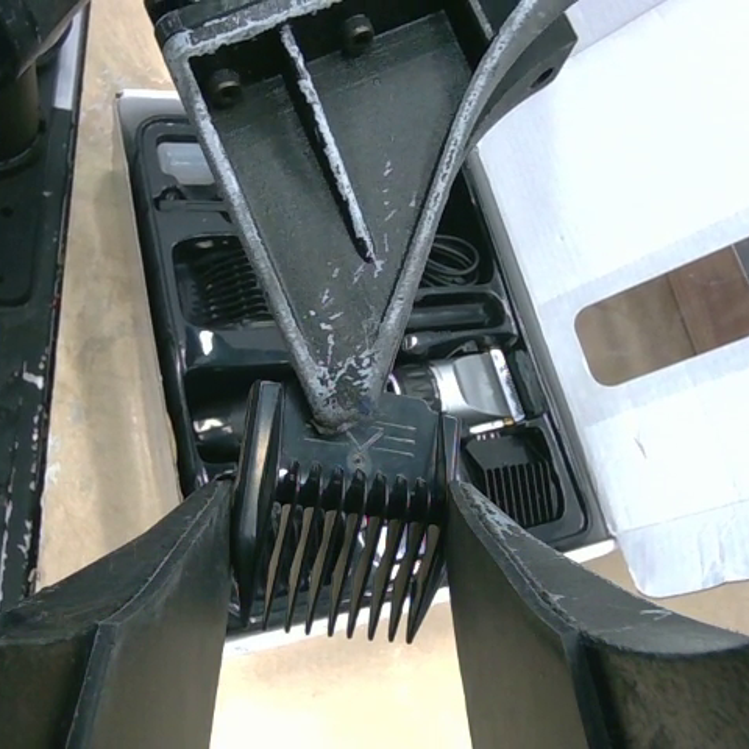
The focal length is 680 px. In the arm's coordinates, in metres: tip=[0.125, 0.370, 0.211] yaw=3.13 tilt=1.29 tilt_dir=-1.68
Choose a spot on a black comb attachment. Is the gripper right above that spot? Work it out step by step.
Black comb attachment: at (340, 500)
Spot straight below the gripper: (342, 503)
Error right in the image ≈ -0.002 m
Error up in the image ≈ 0.000 m
Image right, in the arm's axes = (cos(yaw), sin(yaw)) = (cos(3.13), sin(3.13)) = (-1.000, 0.012)
Image up, in the arm's axes = (-sin(yaw), cos(yaw)) = (-0.012, -1.000)
Move = error right × image right + error up × image up = -0.002 × (-1.000, 0.012) + 0.000 × (-0.012, -1.000) = (0.002, 0.000) m
Goal = tip + move = (0.125, 0.370) + (0.002, 0.000) = (0.127, 0.370) m
Length of the move = √(0.002² + 0.000²) = 0.002 m
Lined up (within 0.02 m)? 0.002 < 0.02, so yes
